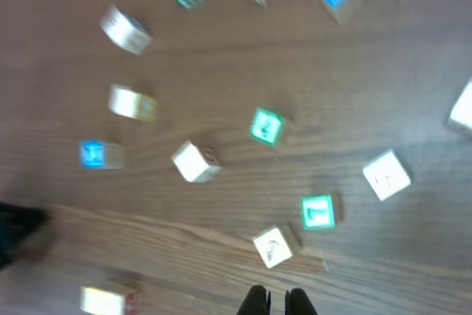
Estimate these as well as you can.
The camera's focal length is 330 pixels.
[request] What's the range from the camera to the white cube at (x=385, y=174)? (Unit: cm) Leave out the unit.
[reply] 27.8
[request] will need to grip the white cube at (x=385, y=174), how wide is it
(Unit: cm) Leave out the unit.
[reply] 2.9
